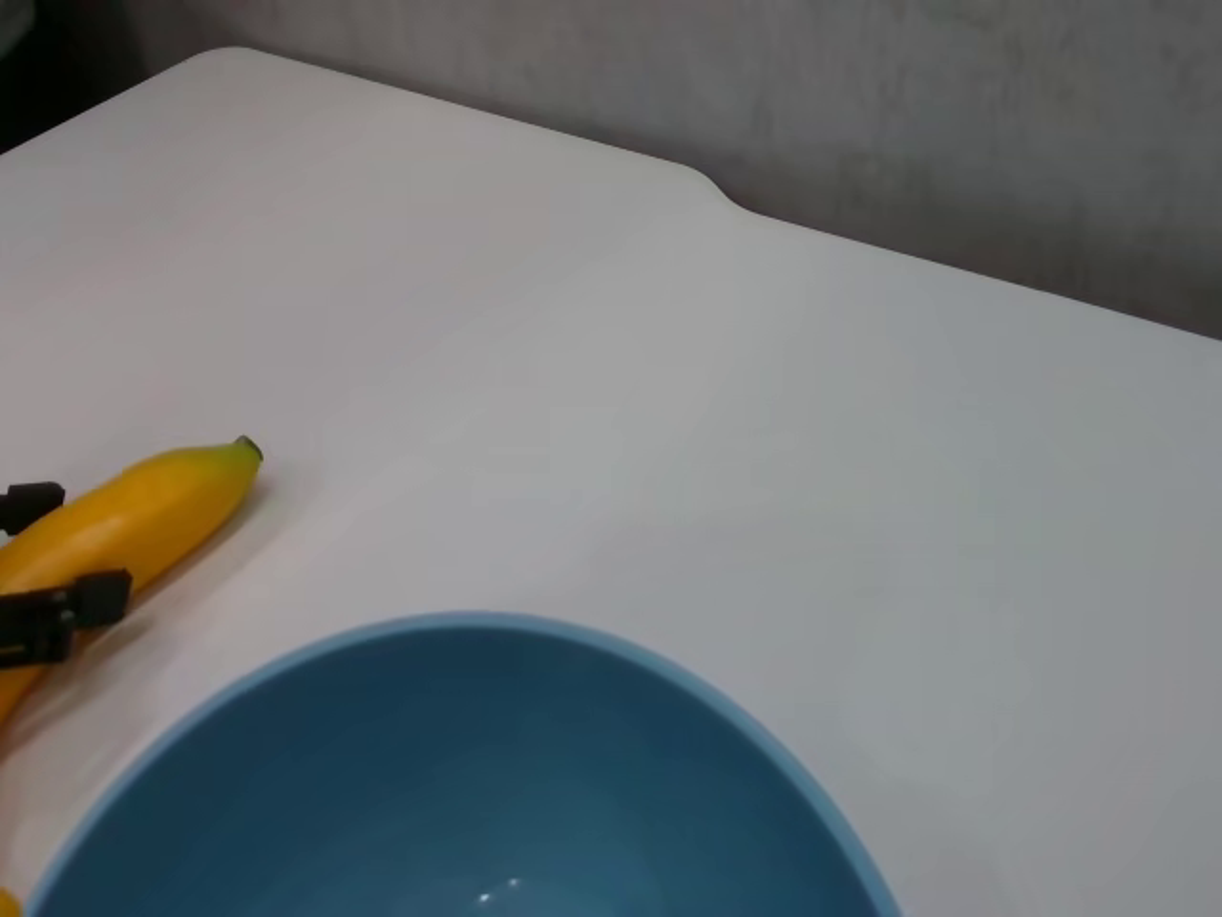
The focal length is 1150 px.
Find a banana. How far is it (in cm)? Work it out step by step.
Position in the image: (146, 516)
Opposite edges: (108, 484), (159, 573)
Size in the image = sqrt((159 - 108)^2 + (573 - 484)^2) = 103 px
True size: about 3.6 cm
Distance from the camera = focal length * true size / size in the image = 1150 * 3.6 / 103 = 40.2 cm
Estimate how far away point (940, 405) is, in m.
0.470
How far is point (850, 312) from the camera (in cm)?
51.7
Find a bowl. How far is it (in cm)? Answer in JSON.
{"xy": [440, 765], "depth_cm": 30.5}
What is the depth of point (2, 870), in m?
0.350
